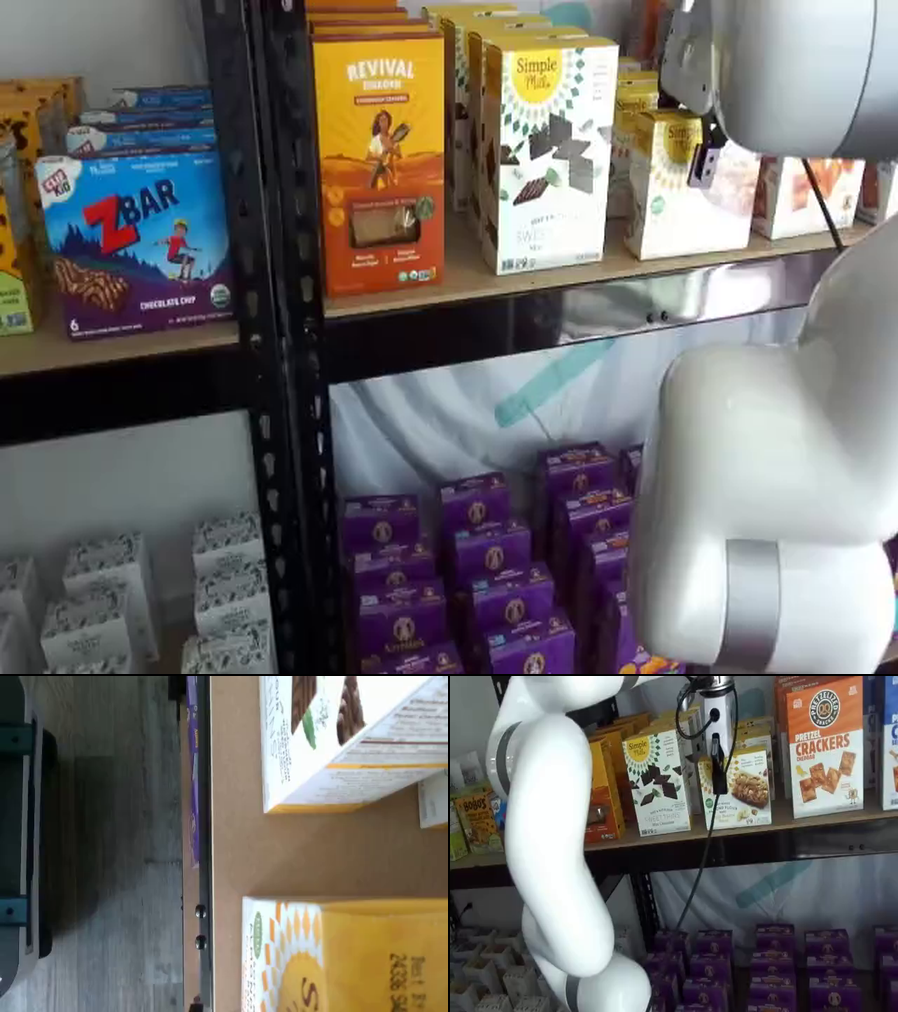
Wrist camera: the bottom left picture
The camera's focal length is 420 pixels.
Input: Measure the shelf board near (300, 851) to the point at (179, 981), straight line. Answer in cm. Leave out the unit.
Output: 75.4
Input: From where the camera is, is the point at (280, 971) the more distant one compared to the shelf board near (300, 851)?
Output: No.
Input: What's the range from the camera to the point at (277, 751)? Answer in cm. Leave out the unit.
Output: 20.1
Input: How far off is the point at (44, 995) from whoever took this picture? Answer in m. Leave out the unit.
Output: 0.884
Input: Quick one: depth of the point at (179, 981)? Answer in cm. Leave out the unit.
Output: 92.3
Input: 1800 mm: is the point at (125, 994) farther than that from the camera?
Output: No.
